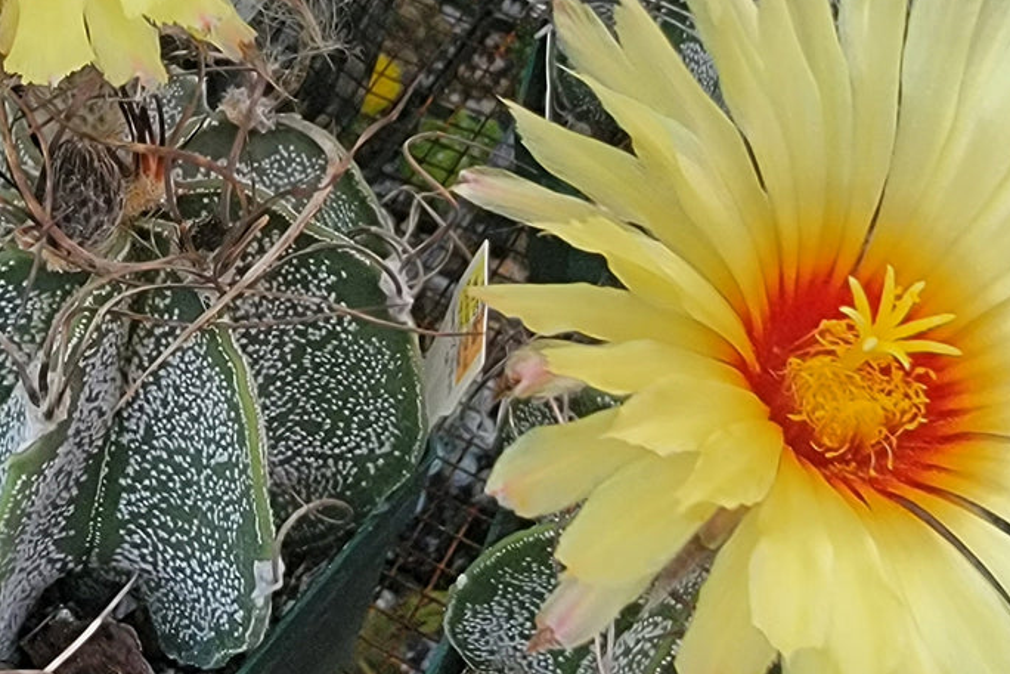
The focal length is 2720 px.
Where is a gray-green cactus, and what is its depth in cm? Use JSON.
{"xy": [112, 386], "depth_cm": 30.5}
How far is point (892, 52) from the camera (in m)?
0.286
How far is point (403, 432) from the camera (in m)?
0.322
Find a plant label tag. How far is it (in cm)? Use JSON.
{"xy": [458, 340], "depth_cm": 33.7}
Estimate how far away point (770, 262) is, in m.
0.288
